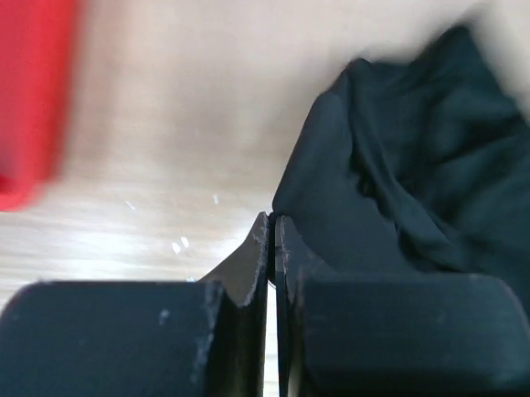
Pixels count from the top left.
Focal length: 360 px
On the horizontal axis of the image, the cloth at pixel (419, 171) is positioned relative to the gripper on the right.
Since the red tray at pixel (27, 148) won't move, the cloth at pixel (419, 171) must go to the left in the image to meet it.
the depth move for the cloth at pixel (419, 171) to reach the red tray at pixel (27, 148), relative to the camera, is closer
